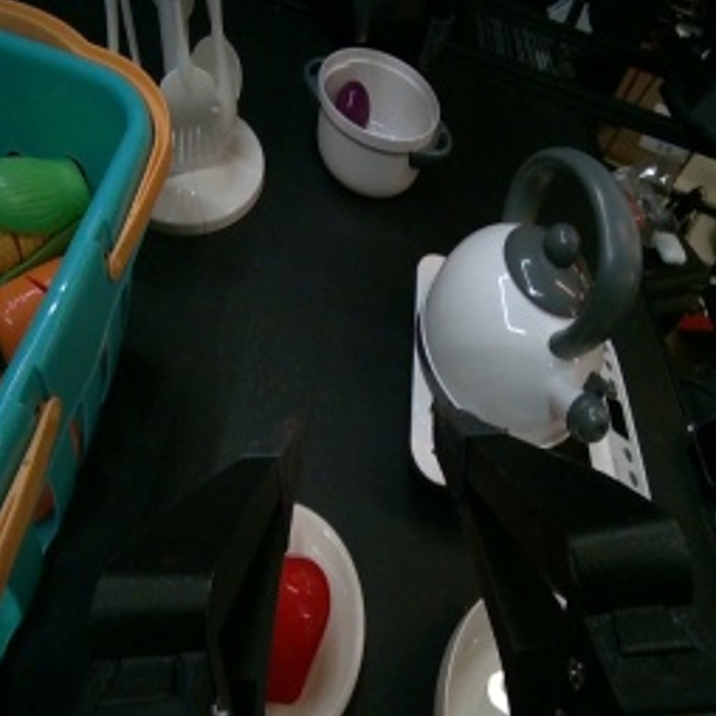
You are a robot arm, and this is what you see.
Give the 3D distance separating pixel [193, 122] and pixel [46, 421]. In mm, please.

233 mm

Give the 3D distance separating pixel [649, 384] and pixel [74, 570]. In mm, please.

440 mm

Give the 3D distance separating pixel [52, 218] and pixel [32, 458]. In mm, please.

131 mm

Tell me if pixel [52, 218] is nearer to the camera than 480 mm.

yep

How much more remote from the camera is pixel [649, 384] than pixel [46, 421], in mm?

242 mm

